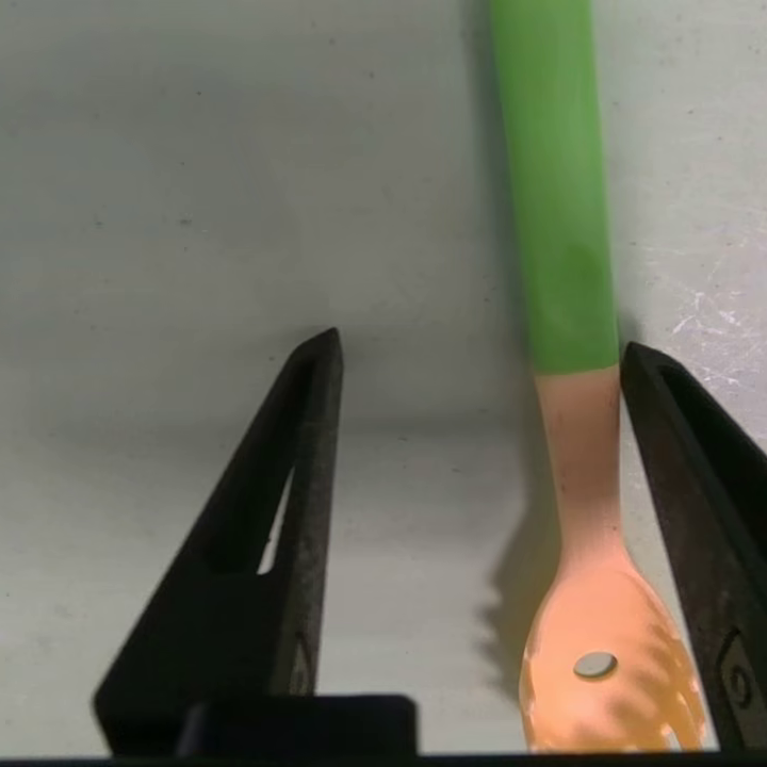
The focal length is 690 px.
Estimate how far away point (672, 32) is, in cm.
10.7
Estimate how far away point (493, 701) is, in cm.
15.8
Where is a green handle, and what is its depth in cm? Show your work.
Position in the image: (581, 307)
Opposite edges: (511, 188), (606, 179)
Size in pixels = √((606 - 511)² + (188 - 179)²) = 95 px
Physical size ≈ 1.4 cm
Distance from the camera = focal length · physical size / size in pixels = 690 · 1.4 / 95 = 10.2 cm
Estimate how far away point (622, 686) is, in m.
0.149
